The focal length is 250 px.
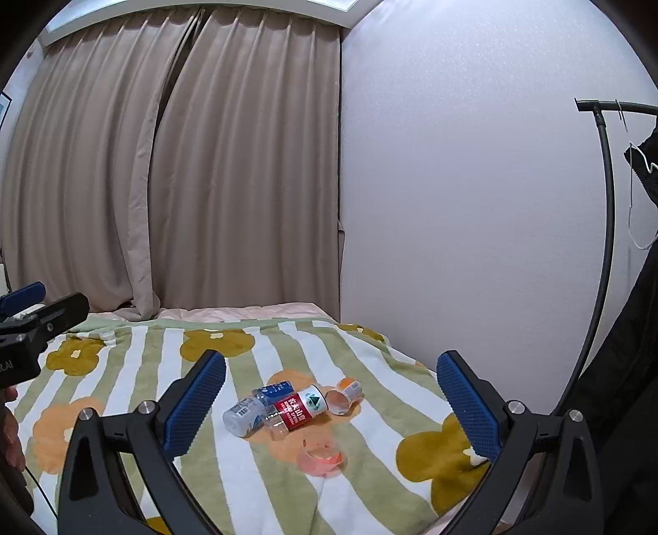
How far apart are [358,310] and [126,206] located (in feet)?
3.86

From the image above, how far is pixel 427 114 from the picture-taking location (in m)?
0.67

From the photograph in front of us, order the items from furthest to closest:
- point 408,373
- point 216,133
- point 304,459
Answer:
point 216,133, point 408,373, point 304,459

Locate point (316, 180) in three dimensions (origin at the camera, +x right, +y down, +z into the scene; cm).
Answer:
(-6.3, -54.2, 129.0)

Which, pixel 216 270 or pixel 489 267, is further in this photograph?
pixel 216 270

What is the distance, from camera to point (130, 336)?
663 mm

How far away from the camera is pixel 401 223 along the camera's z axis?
880 mm

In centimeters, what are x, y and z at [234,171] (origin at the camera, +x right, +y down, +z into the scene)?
(-47.3, -55.2, 113.9)

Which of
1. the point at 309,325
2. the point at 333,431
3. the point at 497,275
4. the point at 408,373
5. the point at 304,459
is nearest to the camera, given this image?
the point at 304,459

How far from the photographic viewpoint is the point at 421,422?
0.43 m

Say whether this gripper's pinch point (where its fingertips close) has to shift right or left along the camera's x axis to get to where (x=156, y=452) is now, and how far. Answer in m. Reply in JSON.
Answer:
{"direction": "left", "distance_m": 0.048}

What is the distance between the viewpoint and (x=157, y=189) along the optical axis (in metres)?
1.00

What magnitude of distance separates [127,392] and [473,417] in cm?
68.1

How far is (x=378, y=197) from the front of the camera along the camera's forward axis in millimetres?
997

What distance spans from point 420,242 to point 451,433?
1.961 feet

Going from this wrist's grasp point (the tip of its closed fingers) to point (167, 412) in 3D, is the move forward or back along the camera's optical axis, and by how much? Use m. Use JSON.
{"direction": "back", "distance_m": 0.067}

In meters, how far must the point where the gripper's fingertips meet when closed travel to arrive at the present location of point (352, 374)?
0.53

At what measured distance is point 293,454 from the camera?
13.90 inches

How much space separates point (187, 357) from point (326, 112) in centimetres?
134.7

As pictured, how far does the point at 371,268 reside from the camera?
1080mm

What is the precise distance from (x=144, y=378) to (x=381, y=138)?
3.868 feet

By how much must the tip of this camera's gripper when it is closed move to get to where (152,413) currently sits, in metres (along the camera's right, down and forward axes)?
(-0.058, 0.006, -0.070)

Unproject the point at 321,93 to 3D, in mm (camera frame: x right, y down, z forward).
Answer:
(-42, -1084, 1178)

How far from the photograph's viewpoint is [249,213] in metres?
1.21

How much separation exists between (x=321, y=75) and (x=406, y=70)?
698 mm

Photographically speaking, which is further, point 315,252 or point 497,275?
point 315,252

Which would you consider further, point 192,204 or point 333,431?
point 192,204
